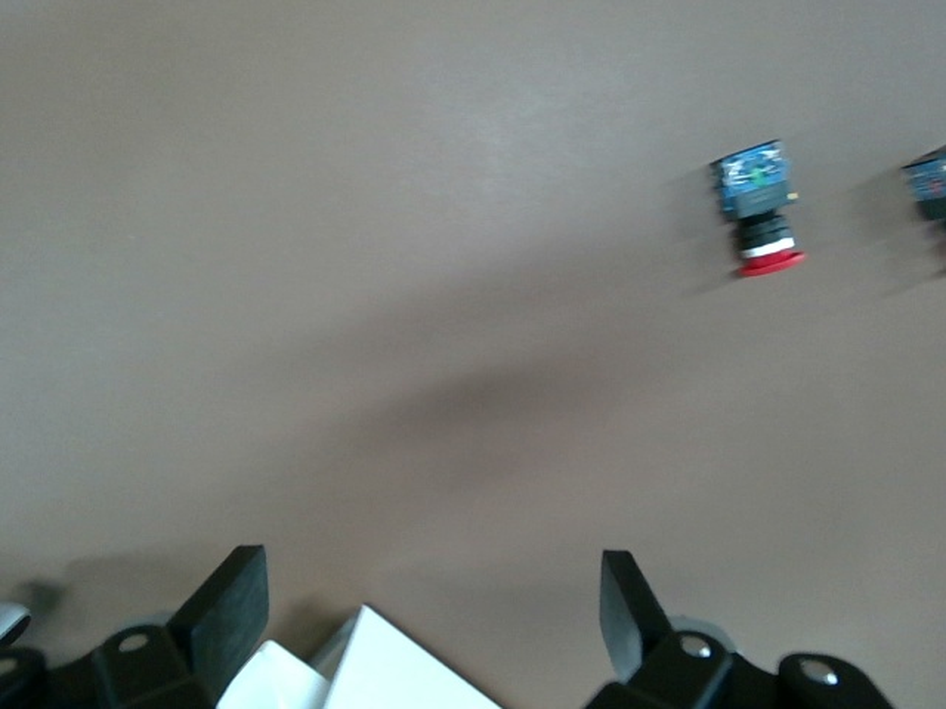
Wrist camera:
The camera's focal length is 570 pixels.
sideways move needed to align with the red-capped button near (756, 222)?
Something like 7.4 in to the right.
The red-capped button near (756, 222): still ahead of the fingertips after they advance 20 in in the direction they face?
Nope
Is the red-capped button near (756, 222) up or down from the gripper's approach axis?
Move up.
